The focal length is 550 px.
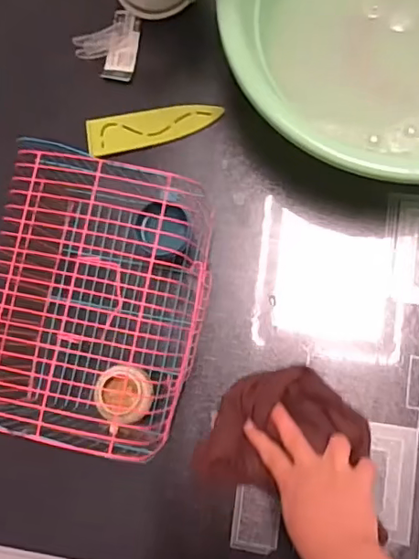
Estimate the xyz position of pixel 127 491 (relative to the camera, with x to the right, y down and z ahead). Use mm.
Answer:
(-116, 301, 777)

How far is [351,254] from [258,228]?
3.96 inches

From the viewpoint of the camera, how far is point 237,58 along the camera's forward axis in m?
0.491

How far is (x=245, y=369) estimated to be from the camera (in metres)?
0.578

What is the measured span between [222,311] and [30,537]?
430 mm

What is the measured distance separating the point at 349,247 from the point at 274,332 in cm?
11.8

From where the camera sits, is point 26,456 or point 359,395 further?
point 26,456

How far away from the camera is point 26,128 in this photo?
72.6cm

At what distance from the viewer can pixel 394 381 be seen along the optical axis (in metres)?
0.559

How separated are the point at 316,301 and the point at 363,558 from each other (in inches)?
9.84

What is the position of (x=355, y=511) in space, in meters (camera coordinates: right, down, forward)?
(0.117, 0.186, 0.445)

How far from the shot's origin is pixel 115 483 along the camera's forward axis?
0.775 m

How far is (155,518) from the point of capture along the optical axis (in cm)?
77.7

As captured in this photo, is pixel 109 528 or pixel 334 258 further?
pixel 109 528

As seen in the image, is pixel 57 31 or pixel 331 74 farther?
pixel 57 31

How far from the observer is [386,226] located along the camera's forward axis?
1.896ft

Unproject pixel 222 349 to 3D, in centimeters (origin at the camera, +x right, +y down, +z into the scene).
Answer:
(1.4, 7.4, 58.3)

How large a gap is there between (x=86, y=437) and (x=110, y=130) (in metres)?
0.341

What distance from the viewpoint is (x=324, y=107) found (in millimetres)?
608

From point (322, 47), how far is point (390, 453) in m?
0.427

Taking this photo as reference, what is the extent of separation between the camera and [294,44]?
1.957ft
